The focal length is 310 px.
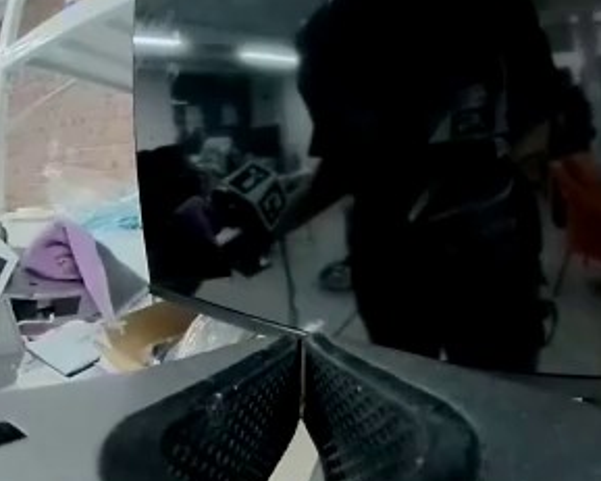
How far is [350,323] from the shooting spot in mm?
213

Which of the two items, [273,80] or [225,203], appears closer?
[273,80]

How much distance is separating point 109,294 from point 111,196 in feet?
1.125

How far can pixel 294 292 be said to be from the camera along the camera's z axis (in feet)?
0.765

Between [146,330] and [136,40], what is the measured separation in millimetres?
536

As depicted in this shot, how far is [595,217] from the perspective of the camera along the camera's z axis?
12.0cm

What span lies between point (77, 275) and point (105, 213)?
0.285 metres

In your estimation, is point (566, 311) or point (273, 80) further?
point (273, 80)

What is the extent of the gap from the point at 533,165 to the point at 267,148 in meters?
0.166

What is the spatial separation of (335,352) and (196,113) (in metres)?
0.227

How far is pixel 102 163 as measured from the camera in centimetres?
130.7

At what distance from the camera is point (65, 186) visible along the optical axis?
1.592ft

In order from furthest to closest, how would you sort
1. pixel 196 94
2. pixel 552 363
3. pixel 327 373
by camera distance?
pixel 196 94 → pixel 552 363 → pixel 327 373

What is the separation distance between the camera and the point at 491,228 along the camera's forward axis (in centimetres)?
15.1

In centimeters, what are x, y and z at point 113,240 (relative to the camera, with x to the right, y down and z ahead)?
(-30.6, 0.8, 47.6)

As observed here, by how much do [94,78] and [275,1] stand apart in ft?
2.739

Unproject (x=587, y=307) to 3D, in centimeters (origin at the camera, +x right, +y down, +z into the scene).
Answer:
(14.9, 4.1, 13.1)

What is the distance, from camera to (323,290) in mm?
219

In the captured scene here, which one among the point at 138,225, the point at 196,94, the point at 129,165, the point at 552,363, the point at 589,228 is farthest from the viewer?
the point at 129,165

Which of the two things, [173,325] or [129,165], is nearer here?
[173,325]

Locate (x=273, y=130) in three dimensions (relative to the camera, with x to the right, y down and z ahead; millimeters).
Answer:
(-19, -76, 209)

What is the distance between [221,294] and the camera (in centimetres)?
27.9

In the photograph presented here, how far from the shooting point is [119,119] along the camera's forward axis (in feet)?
4.011
